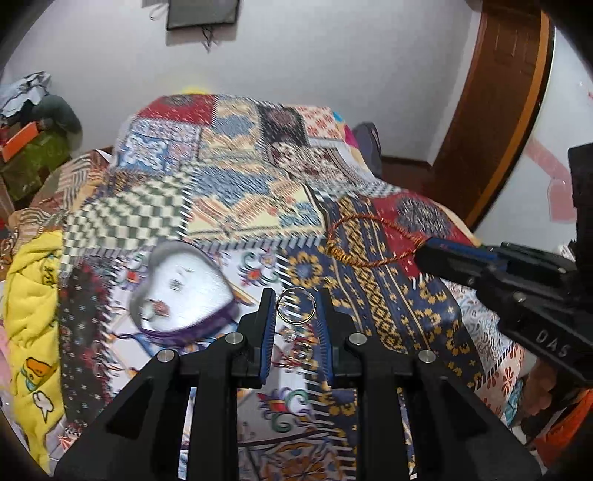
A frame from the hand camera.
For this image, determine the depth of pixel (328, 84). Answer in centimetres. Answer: It's roughly 125.8 cm from the lens.
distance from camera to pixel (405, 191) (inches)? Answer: Depth: 16.6 in.
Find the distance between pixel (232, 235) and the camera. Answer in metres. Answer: That's 0.256 m.
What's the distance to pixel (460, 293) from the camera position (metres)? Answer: 0.209 m.
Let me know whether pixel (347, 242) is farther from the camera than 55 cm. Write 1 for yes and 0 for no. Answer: 0
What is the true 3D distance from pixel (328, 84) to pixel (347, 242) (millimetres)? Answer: Somewhere around 1422 mm.
